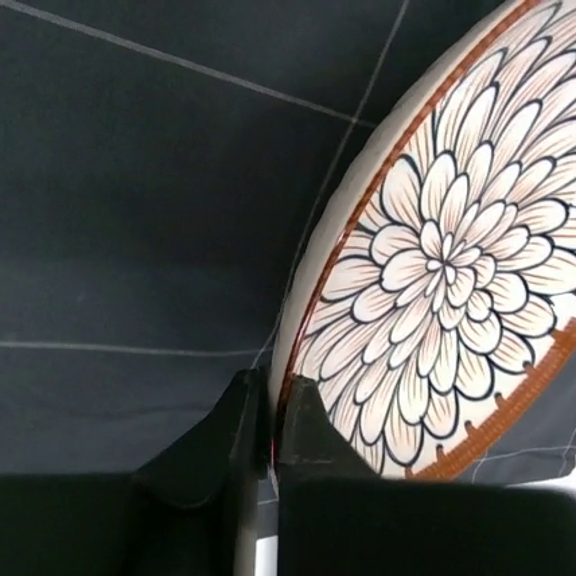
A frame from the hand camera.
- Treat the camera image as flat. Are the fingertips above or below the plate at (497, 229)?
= below
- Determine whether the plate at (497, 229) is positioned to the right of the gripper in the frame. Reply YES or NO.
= YES
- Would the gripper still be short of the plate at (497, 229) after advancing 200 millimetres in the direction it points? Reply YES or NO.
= NO
